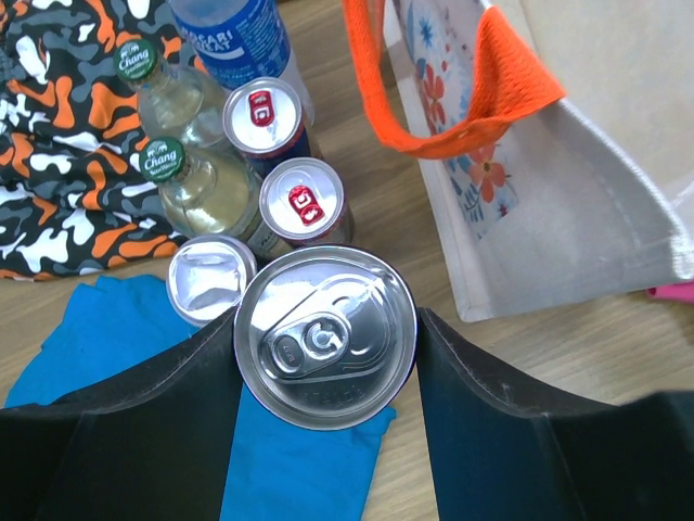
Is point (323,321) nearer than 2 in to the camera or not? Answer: No
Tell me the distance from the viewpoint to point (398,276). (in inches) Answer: 4.9 in.
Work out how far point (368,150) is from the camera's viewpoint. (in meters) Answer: About 0.398 m from the camera.
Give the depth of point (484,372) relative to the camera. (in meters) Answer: I'd estimate 0.089 m.
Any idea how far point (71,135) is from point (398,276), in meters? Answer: approx 0.411 m
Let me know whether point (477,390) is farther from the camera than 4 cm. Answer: Yes
